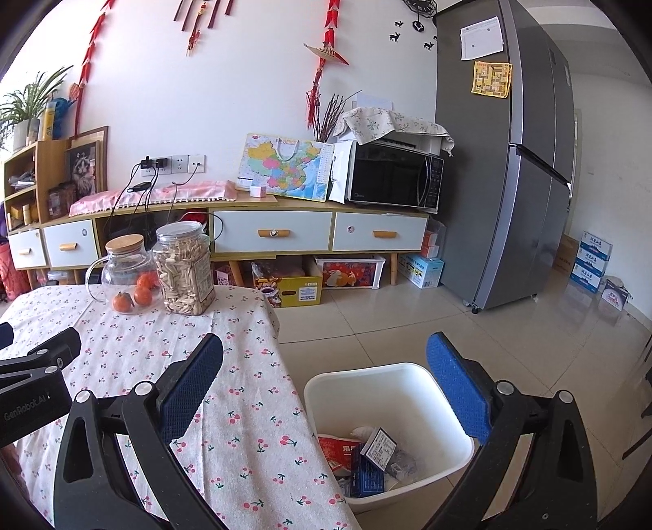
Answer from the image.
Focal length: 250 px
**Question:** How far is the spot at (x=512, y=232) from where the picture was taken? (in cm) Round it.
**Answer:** 88 cm

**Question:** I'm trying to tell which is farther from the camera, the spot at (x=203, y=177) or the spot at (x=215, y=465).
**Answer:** the spot at (x=203, y=177)

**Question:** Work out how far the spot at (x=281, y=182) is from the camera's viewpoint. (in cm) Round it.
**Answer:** 108 cm

